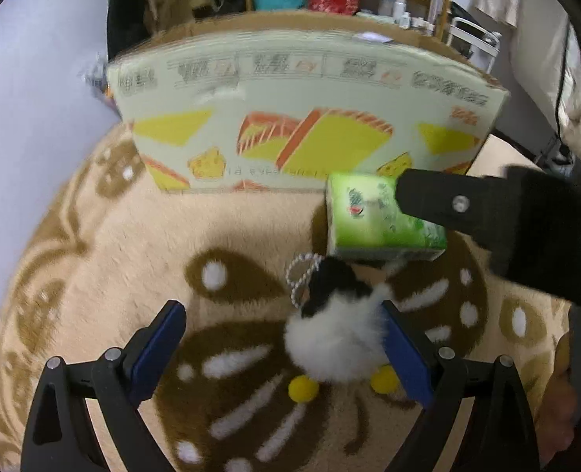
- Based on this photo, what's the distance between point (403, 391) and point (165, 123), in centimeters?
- Best guess: 21.8 cm.
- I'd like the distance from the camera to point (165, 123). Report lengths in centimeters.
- 11.8 cm from the camera.
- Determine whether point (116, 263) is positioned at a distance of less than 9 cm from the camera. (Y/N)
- N
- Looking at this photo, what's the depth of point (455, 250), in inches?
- I'd estimate 6.2 in.
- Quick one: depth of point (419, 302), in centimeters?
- I'd estimate 14.2 cm.
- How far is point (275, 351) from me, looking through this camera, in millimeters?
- The depth is 126 mm.
